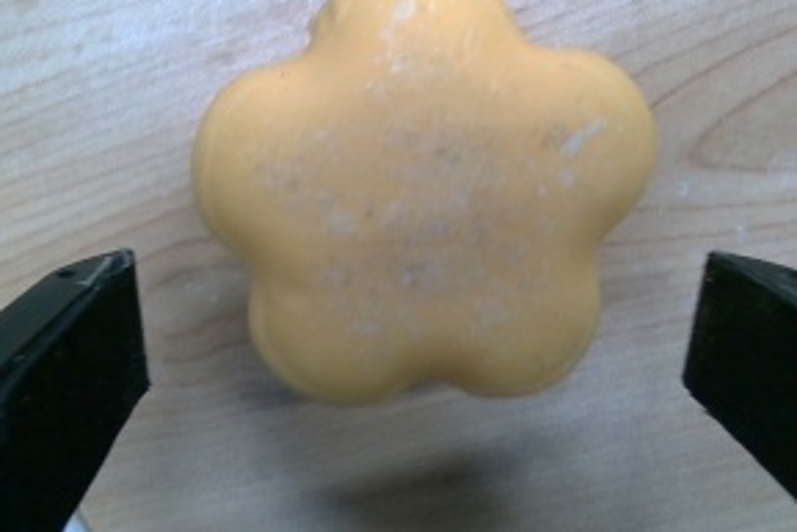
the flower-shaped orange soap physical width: 5.8 cm
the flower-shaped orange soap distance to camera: 7.5 cm
